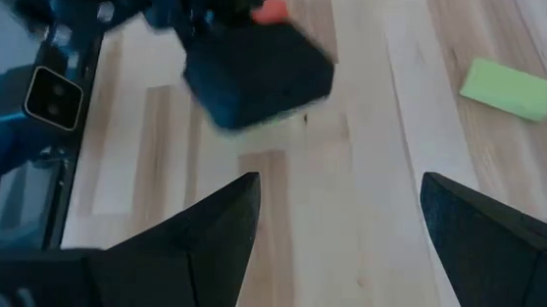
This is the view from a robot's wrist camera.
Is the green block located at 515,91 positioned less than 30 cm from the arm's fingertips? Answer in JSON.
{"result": true}

